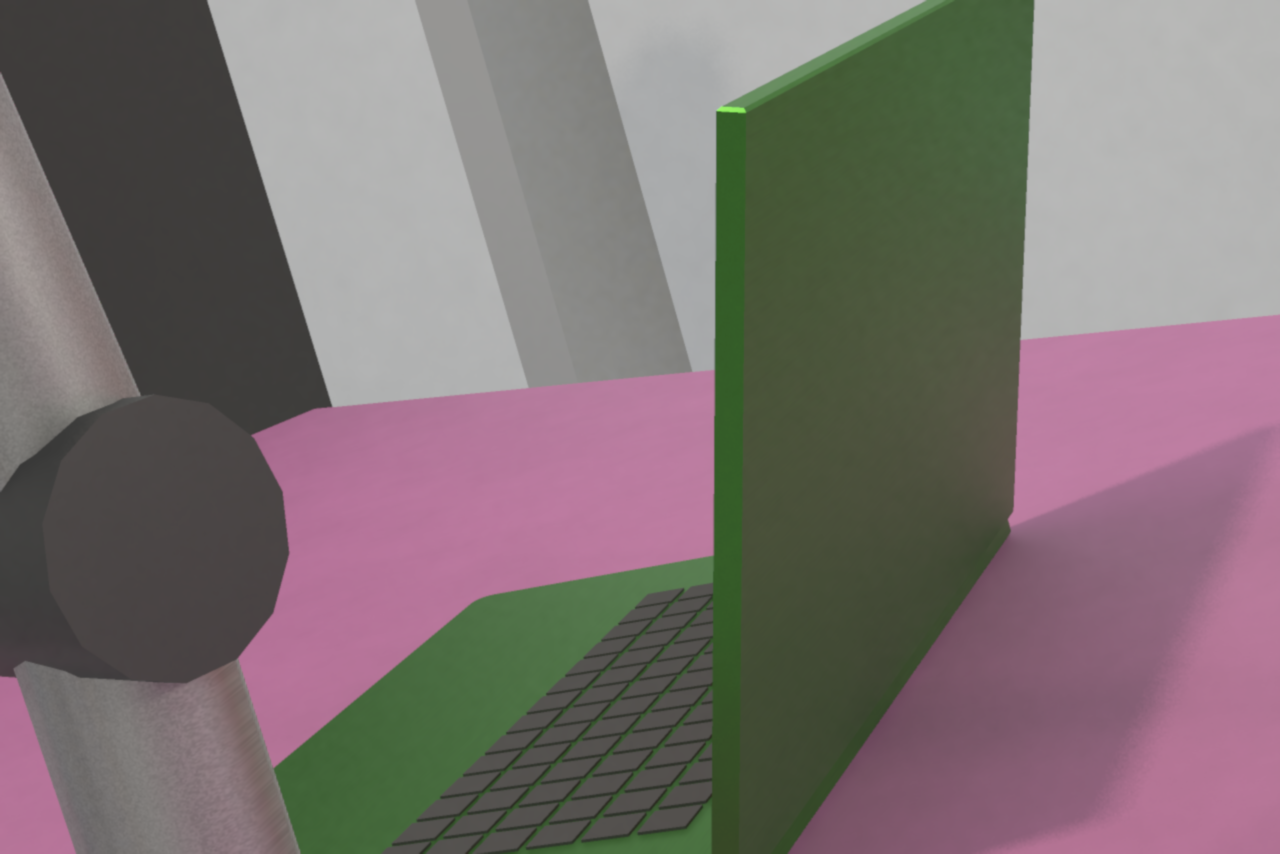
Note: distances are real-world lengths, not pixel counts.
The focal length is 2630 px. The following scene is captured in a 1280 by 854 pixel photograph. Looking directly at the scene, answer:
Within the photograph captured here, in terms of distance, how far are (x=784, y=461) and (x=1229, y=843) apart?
0.157 metres

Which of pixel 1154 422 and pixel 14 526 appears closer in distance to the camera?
pixel 14 526

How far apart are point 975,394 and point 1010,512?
0.326 feet

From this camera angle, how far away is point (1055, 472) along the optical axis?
1.126m

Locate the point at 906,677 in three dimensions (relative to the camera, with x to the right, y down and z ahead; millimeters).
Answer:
(91, 85, 896)

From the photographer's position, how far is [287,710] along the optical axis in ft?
3.596

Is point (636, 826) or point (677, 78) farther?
point (677, 78)

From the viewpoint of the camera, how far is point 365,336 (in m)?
3.918

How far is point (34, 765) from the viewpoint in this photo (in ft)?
3.689

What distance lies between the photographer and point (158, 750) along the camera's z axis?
25.97 inches

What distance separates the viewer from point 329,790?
92.5cm

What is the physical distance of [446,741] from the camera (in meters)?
0.944

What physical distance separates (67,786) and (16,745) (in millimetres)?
520

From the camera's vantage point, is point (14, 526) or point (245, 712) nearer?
point (14, 526)

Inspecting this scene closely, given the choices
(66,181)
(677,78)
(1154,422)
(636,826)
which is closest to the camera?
(636,826)

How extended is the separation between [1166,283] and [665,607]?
2.686m

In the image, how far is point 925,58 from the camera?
84.0 cm

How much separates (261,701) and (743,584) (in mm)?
465

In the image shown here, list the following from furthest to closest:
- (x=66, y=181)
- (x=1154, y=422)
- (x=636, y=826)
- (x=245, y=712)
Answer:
(x=66, y=181), (x=1154, y=422), (x=636, y=826), (x=245, y=712)

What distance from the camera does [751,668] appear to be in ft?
2.361

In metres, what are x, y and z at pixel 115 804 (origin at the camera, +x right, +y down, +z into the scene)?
(-0.132, 0.095, 0.662)

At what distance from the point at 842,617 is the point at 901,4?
9.460 ft

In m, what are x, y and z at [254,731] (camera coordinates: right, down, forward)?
(-0.100, 0.079, 0.682)
